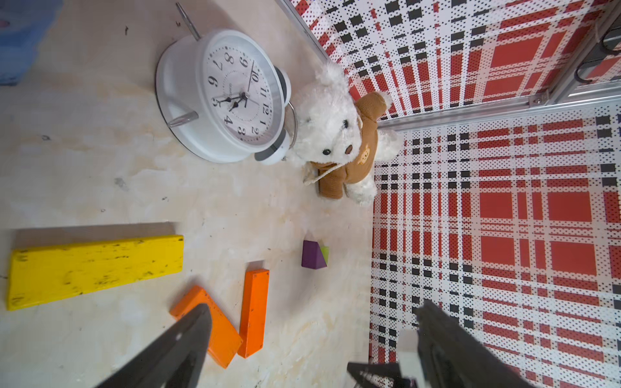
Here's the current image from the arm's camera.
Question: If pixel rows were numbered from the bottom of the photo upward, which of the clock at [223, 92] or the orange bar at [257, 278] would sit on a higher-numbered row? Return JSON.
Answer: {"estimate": "the clock"}

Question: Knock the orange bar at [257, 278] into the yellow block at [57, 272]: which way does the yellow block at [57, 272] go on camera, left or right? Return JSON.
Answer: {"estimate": "left"}

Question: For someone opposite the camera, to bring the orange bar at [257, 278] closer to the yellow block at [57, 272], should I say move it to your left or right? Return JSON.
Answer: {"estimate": "right"}

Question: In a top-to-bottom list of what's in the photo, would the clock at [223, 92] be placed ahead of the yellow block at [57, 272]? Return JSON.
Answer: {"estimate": "yes"}

